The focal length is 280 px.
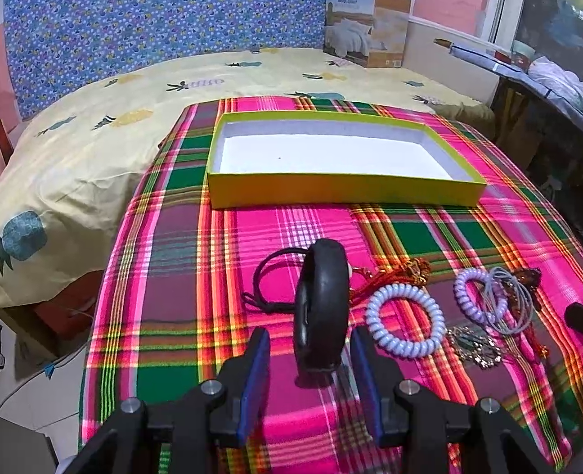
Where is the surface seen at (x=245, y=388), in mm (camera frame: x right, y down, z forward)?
(-15, 47, 77)

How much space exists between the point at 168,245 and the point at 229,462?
0.15m

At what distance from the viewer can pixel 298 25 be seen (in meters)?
1.27

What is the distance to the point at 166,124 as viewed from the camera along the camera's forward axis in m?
0.53

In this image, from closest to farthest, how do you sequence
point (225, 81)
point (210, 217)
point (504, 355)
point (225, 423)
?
point (225, 423) → point (504, 355) → point (210, 217) → point (225, 81)

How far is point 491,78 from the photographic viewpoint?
3.041 ft

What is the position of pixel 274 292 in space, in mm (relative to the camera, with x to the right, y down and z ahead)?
(-11, 35, 174)

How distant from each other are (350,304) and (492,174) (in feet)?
1.15

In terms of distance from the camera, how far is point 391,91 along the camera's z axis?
0.88m

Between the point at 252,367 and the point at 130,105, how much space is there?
87.8 centimetres

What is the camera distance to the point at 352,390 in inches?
5.12

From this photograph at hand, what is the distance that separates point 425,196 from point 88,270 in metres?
0.61

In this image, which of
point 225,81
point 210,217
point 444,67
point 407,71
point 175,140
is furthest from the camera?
point 407,71

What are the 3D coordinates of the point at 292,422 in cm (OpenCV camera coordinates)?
(-0.1, 9.2, 11.6)

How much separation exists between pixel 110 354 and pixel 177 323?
49mm

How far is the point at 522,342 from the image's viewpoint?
0.15 meters

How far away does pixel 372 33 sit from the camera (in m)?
1.11

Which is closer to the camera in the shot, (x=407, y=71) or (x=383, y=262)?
(x=383, y=262)

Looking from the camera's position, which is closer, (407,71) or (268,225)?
(268,225)

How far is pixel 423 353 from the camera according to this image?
0.458 feet

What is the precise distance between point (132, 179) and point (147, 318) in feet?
1.22

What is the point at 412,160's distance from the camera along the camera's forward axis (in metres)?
0.32

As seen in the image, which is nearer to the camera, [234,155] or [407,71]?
[234,155]
